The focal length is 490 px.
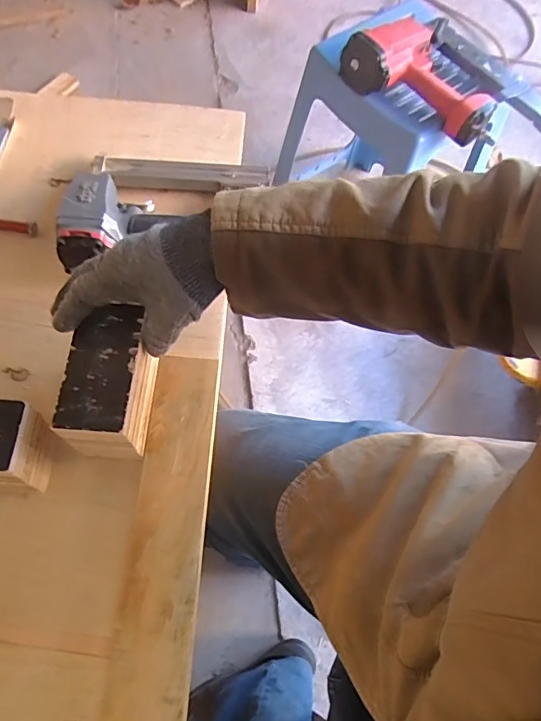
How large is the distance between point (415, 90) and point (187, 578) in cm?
86.4

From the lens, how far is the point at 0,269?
534 mm

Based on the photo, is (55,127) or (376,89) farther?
(376,89)

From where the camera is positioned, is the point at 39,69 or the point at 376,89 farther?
the point at 39,69

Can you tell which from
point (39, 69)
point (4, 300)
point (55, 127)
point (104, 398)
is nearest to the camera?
point (104, 398)

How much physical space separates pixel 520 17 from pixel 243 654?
183.1 cm

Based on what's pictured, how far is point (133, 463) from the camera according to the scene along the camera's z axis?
0.452m

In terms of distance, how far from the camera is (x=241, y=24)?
5.007 feet

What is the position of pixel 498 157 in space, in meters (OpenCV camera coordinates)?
(0.580, -0.513, 1.356)

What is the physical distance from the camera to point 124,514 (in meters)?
0.435

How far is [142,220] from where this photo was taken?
53.0 centimetres

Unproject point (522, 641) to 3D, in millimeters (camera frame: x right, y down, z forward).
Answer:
(105, 119, 207)

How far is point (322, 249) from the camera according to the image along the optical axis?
1.167 feet

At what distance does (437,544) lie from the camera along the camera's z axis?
391mm

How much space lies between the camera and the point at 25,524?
422 mm

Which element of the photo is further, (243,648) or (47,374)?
(243,648)

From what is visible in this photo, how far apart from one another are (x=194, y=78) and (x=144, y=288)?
1468mm

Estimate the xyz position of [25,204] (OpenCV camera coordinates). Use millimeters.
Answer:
(-287, -179, 574)

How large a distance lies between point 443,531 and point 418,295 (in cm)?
19.0

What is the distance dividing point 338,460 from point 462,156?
646 millimetres

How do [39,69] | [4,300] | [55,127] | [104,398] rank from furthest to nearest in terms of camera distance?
[39,69]
[55,127]
[4,300]
[104,398]

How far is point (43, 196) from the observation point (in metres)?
0.584

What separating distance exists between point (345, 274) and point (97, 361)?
0.212 metres
